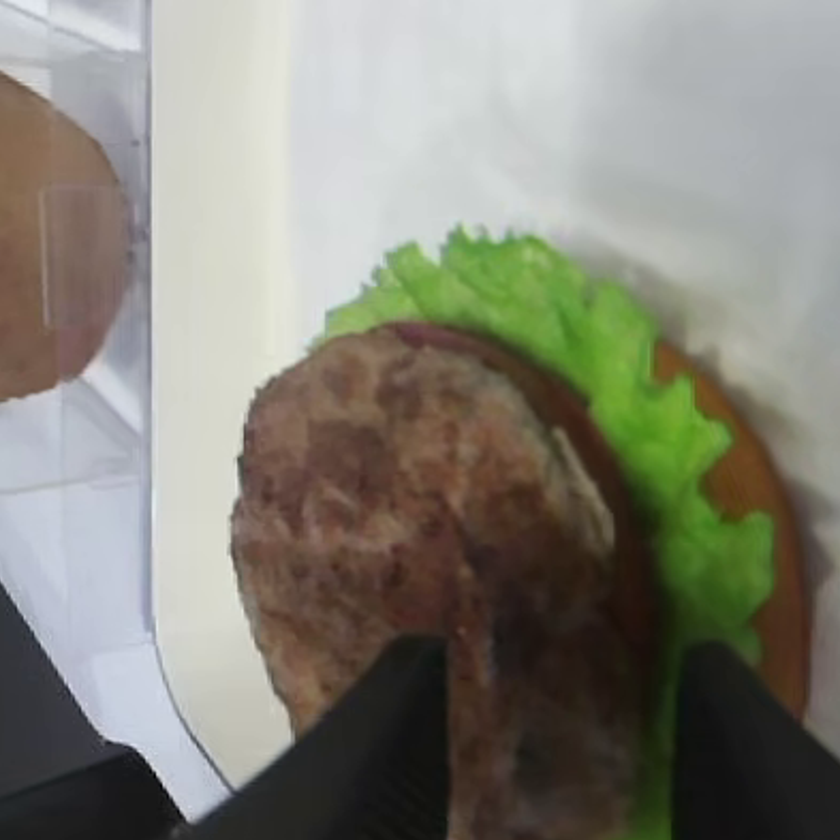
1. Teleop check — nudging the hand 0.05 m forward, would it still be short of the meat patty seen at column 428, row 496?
No
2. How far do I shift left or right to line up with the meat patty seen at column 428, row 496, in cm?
1.9 cm left
